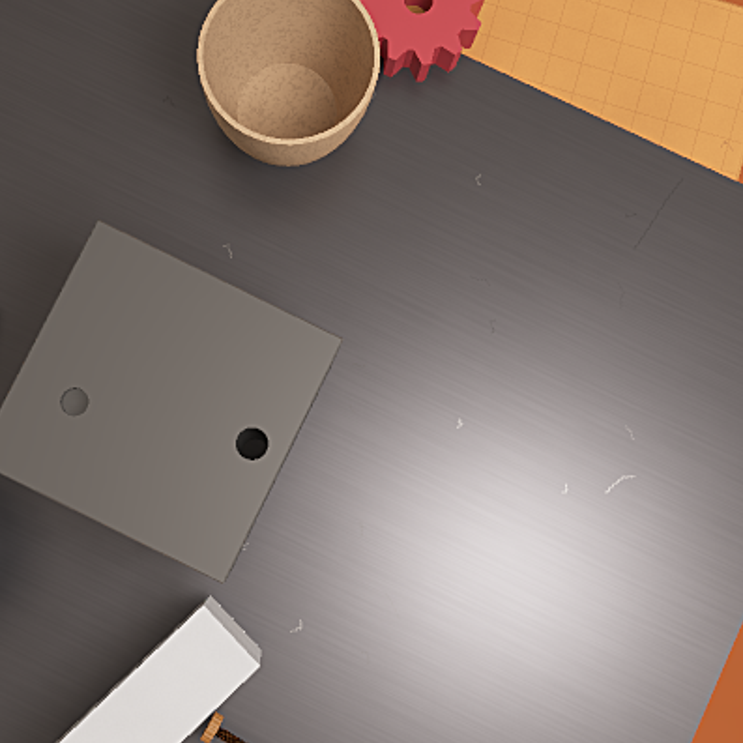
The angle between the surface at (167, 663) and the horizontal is 0 deg.
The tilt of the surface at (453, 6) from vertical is 90 deg.
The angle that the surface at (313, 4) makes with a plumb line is 5 deg.
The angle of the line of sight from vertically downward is 8 deg.
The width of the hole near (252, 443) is 0.011 meters.
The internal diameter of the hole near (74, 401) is 0.010 meters.
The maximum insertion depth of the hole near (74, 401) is 0.005 meters.
